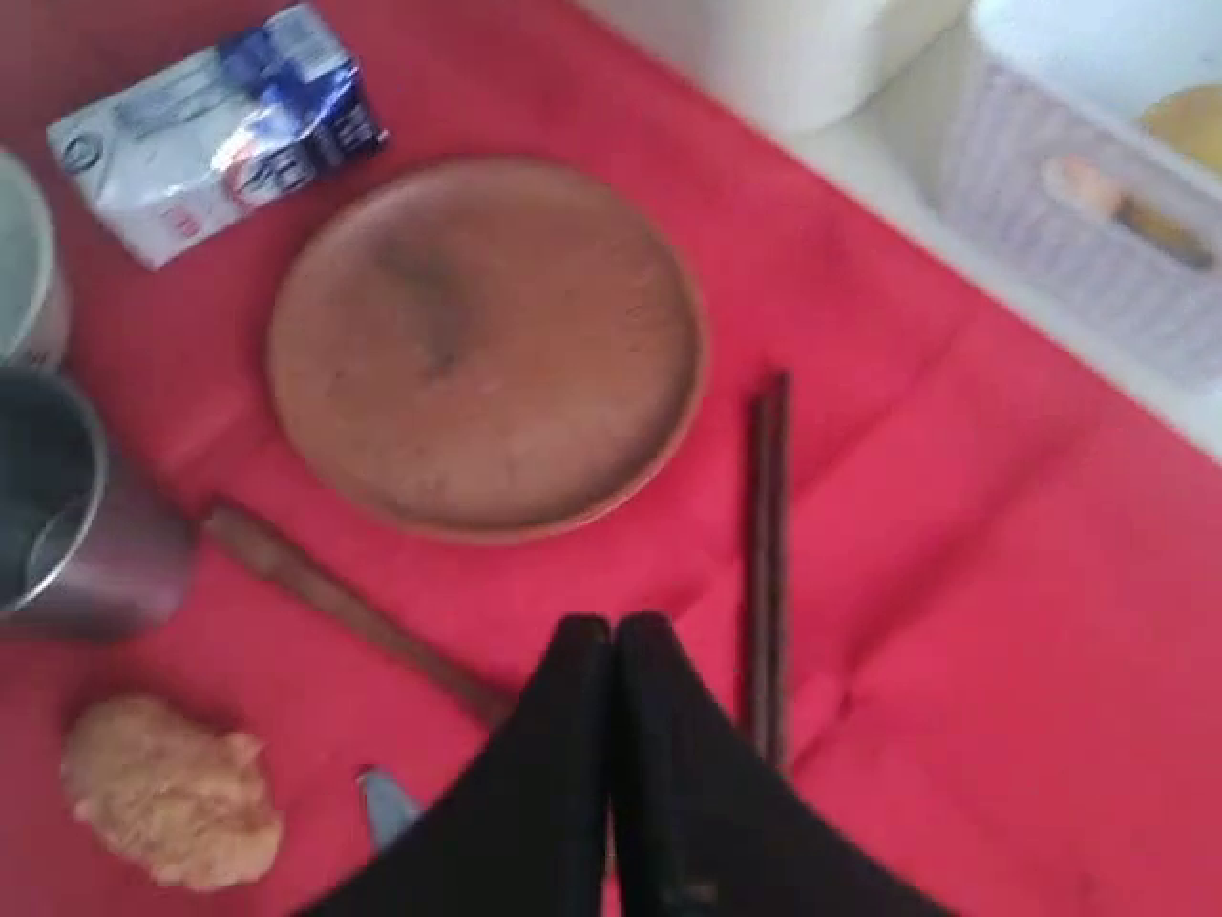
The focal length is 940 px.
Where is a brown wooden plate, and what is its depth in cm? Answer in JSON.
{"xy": [489, 344], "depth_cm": 32.6}
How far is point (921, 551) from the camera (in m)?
0.299
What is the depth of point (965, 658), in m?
0.286
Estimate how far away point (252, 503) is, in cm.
31.2
